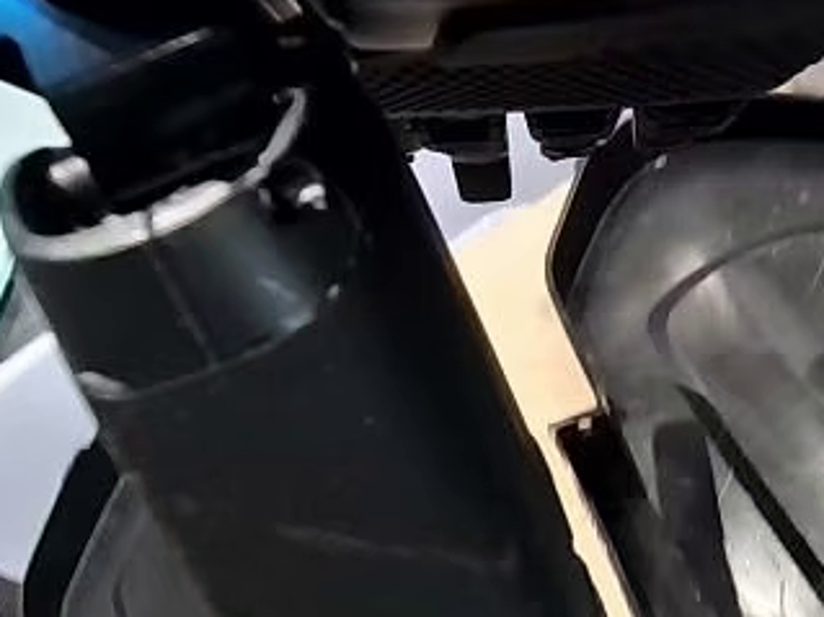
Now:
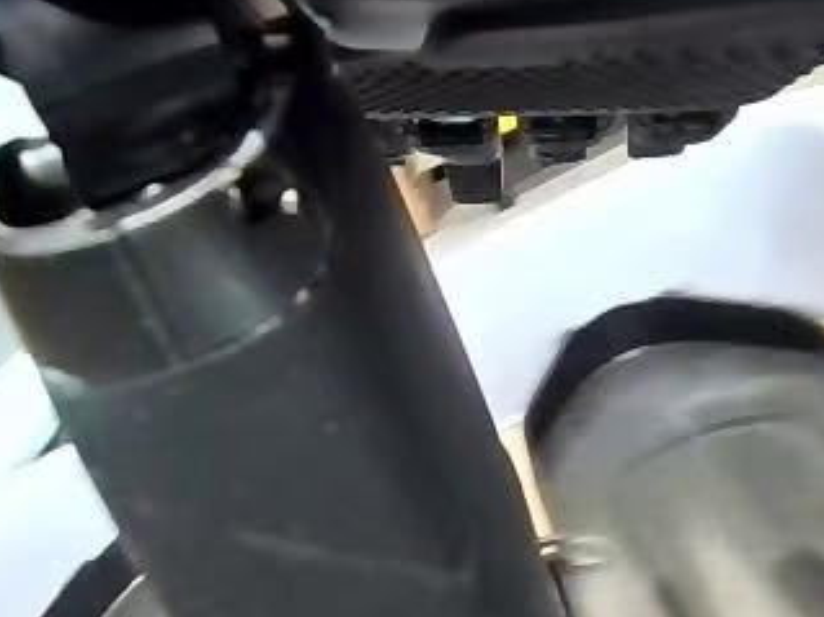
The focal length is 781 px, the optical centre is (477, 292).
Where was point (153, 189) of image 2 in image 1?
moved
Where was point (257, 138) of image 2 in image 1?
moved
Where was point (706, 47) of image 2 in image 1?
on the gripper
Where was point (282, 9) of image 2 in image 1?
on the gripper
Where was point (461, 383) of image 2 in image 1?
on the gripper
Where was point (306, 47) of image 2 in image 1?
on the gripper
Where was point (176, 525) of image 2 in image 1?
on the gripper
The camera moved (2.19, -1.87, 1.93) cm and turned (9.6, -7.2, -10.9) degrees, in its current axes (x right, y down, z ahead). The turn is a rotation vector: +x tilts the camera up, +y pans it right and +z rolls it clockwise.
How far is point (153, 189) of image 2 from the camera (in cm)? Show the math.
Same point in image 1: it moved, so can't triangulate
Depth by eye ≈ 6.1 cm
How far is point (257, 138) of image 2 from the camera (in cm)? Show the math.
Same point in image 1: it moved, so can't triangulate
Depth by eye ≈ 6.2 cm
